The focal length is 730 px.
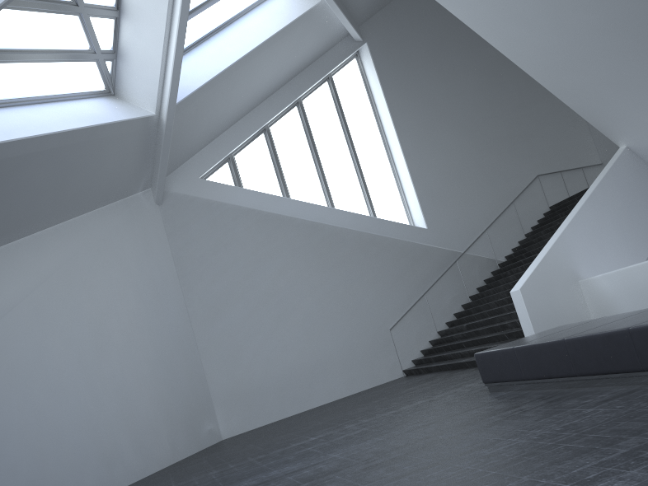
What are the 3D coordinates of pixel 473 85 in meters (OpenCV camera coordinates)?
(4.81, -5.08, 23.48)

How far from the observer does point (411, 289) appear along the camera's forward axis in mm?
20003

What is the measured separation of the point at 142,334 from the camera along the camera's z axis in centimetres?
1460

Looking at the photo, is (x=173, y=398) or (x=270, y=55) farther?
(x=270, y=55)

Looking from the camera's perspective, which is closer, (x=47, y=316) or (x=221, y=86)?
(x=47, y=316)

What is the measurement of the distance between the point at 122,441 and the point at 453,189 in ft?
41.6

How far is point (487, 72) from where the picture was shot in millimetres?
23966

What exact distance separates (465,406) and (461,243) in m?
12.3

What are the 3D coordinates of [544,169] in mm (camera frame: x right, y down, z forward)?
(7273, -2432, 24040)

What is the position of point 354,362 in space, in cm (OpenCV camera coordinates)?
(79, 302, 1850)

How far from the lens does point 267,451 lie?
11229 millimetres

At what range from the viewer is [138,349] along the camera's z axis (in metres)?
14.3

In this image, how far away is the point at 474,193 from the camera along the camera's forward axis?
2217 cm

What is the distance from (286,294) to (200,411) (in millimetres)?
3723

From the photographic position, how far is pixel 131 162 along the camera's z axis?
50.3 feet

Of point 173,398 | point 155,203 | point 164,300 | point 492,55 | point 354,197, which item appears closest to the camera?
point 173,398

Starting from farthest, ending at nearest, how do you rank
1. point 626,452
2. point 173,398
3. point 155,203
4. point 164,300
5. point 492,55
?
point 492,55, point 155,203, point 164,300, point 173,398, point 626,452

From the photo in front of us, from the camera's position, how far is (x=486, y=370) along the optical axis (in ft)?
32.9

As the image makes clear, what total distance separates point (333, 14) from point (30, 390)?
42.7 ft

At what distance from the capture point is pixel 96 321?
13296 mm

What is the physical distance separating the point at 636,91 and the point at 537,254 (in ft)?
19.2

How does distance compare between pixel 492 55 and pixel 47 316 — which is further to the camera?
pixel 492 55

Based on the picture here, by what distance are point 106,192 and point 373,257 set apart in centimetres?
765
